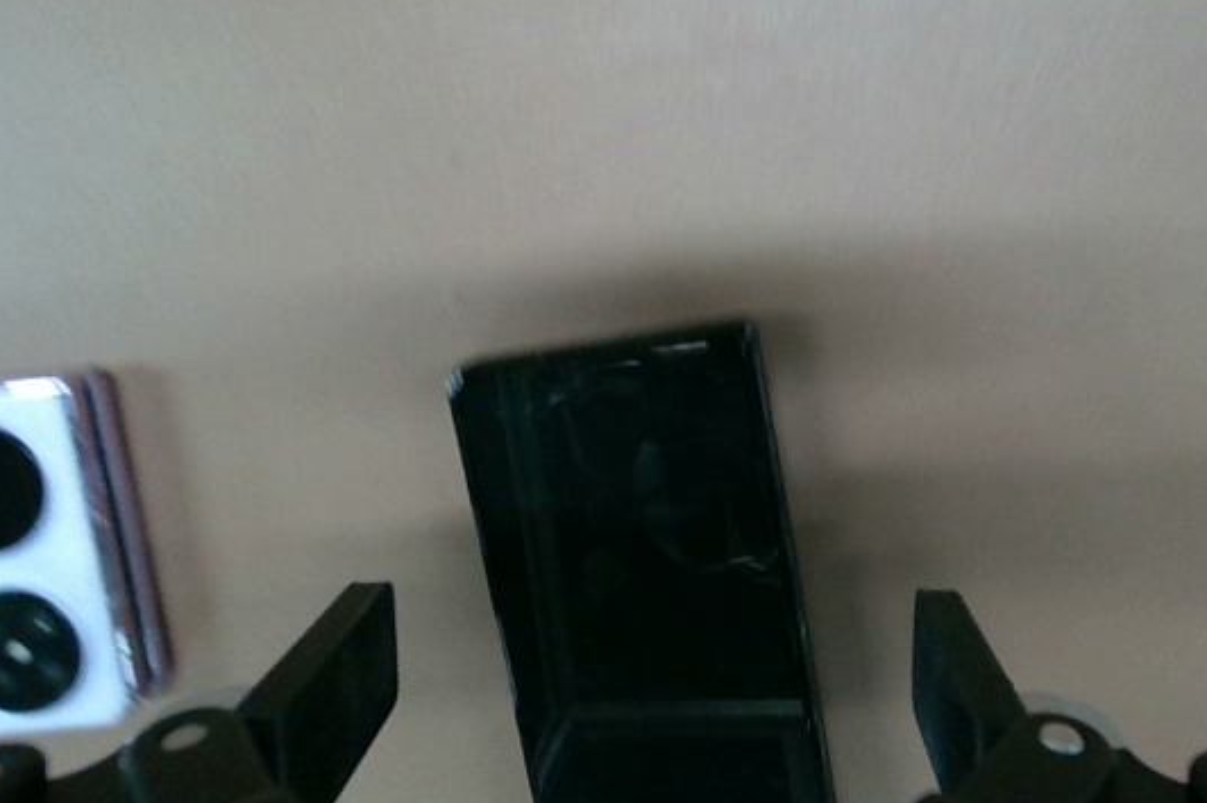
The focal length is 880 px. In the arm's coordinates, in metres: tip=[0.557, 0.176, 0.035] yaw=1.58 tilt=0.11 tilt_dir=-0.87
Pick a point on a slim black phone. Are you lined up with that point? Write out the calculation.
Slim black phone: at (627, 493)
Spot straight below the gripper: (676, 538)
Gap right in the image ≈ -0.011 m
Gap up in the image ≈ 0.010 m
Image right, in the arm's axes = (cos(yaw), sin(yaw)) = (cos(1.58), sin(1.58)) = (-0.009, 1.000)
Image up, in the arm's axes = (-sin(yaw), cos(yaw)) = (-1.000, -0.009)
Move = gap right × image right + gap up × image up = -0.011 × (-0.009, 1.000) + 0.010 × (-1.000, -0.009) = (-0.010, -0.011) m
Target = tip + move = (0.557, 0.176) + (-0.010, -0.011) = (0.547, 0.165) m
Distance to move = √((-0.010)² + (-0.011)²) = 0.015 m
Lined up (within 0.02 m)? 0.015 < 0.02, so yes
